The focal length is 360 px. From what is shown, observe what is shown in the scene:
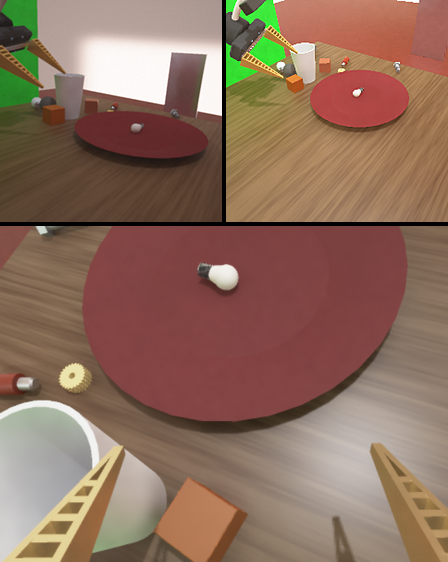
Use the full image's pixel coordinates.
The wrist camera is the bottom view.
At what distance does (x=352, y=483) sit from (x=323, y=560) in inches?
1.94

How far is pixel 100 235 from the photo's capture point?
14.41 inches

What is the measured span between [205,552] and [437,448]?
0.512 ft

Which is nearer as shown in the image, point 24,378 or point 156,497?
point 156,497

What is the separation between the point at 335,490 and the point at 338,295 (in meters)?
0.144

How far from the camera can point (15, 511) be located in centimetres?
19.4

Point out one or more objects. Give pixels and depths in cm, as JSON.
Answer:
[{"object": "plug", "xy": [4, 384], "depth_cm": 29.9}, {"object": "cup", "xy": [37, 478], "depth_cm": 21.0}, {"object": "bulb", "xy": [219, 275], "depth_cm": 28.6}, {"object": "plate", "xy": [248, 329], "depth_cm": 28.2}, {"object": "cube", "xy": [199, 523], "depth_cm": 20.4}, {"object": "gear", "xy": [75, 378], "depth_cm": 29.4}]

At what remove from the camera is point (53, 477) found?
0.220 meters

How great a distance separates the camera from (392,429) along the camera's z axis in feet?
0.764

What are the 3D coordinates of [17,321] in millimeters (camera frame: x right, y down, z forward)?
(-189, -67, 347)

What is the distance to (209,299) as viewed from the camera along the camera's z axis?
301mm

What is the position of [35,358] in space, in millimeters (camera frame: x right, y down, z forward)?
(-162, -30, 324)

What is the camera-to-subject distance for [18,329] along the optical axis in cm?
34.2

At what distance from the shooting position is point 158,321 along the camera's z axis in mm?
305

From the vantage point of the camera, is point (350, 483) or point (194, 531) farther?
point (350, 483)

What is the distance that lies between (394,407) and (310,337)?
76 millimetres

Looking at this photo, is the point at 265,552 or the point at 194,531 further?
the point at 265,552

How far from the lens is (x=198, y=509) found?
20.8 cm
